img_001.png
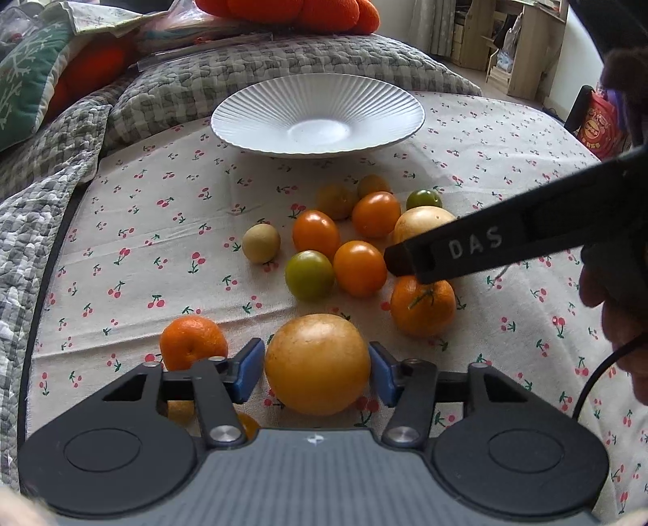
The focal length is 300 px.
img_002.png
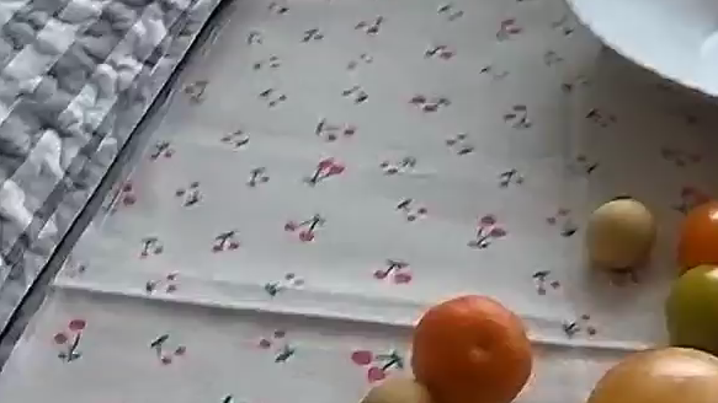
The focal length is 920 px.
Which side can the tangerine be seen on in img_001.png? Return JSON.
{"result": "left"}
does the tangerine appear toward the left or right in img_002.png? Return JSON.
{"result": "right"}
